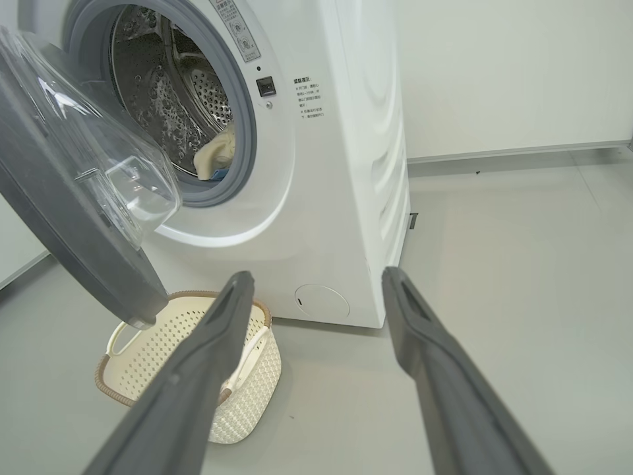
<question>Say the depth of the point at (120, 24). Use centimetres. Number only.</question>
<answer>55.8</answer>
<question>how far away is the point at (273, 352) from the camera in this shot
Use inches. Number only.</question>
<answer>22.1</answer>
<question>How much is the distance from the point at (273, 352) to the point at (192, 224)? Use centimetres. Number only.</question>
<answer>30.0</answer>
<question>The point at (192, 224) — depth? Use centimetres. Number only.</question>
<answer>65.2</answer>
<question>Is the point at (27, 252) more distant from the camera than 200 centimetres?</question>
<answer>No.</answer>
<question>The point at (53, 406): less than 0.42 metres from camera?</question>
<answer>No.</answer>
